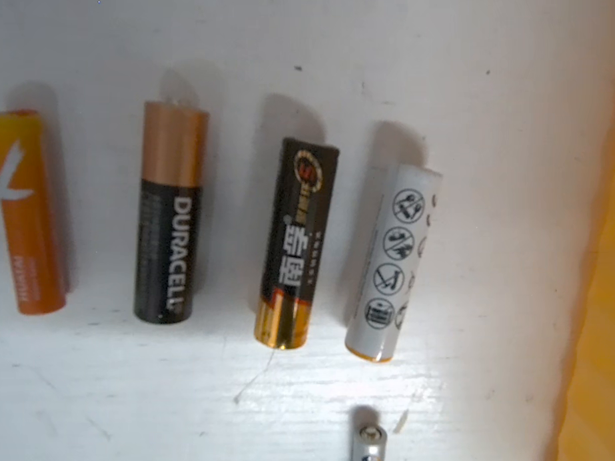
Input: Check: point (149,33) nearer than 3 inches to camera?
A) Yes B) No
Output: B
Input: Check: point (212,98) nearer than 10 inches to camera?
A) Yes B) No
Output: A
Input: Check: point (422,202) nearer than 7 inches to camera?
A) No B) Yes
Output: B
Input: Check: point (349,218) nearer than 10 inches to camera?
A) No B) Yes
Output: B
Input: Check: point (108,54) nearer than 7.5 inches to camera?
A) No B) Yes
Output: B
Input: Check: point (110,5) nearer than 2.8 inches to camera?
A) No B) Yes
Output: A
